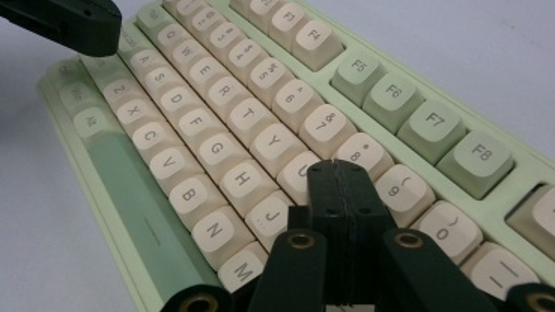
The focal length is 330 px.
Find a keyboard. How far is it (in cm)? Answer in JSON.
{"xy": [242, 92], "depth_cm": 14.4}
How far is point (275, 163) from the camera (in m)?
0.125
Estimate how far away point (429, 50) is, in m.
0.183
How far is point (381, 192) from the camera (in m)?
0.109
